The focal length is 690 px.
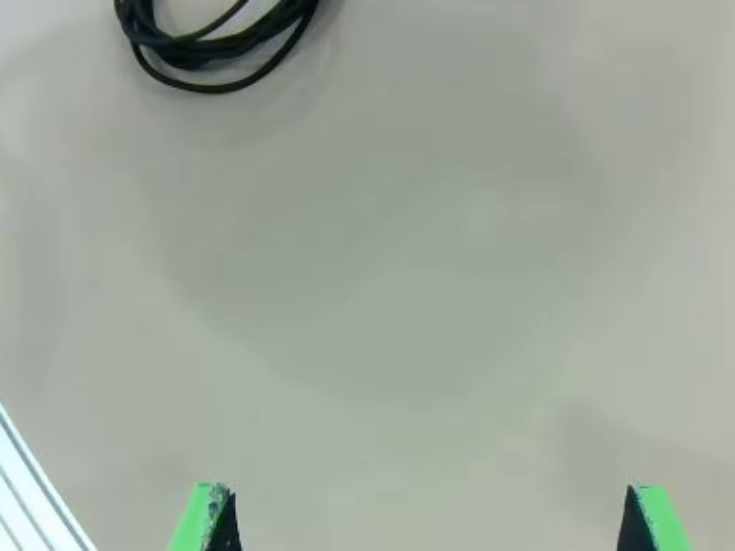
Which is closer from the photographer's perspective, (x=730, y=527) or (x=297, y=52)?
(x=730, y=527)

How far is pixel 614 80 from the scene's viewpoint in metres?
0.331

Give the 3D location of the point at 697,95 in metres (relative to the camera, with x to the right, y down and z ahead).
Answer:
(0.170, -0.096, 0.321)

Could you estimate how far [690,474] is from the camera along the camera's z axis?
0.290 meters

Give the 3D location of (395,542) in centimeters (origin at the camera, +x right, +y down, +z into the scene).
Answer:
(1.3, 12.7, 31.1)

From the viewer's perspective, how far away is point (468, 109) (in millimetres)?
342

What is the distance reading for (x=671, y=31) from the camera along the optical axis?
33.0cm

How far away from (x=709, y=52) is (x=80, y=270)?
36.7cm

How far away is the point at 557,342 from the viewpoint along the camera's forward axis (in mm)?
314

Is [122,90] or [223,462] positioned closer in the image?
[223,462]

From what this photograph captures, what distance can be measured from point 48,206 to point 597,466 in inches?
13.26

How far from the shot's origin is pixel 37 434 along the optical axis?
358 mm

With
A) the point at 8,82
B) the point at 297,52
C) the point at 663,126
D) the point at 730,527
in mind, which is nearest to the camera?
the point at 730,527

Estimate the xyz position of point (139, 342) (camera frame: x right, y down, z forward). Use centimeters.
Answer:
(-12.3, 3.5, 35.4)

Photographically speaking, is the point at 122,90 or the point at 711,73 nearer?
the point at 711,73

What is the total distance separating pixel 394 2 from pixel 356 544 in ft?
0.937

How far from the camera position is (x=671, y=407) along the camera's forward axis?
0.298 meters

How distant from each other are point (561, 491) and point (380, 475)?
0.086 metres

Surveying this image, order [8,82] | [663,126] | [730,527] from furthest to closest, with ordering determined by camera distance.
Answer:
[8,82] → [663,126] → [730,527]

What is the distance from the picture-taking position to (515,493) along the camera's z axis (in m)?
0.305

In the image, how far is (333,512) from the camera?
12.57 inches

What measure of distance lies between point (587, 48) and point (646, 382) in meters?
0.175

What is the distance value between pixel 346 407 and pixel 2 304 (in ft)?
0.730
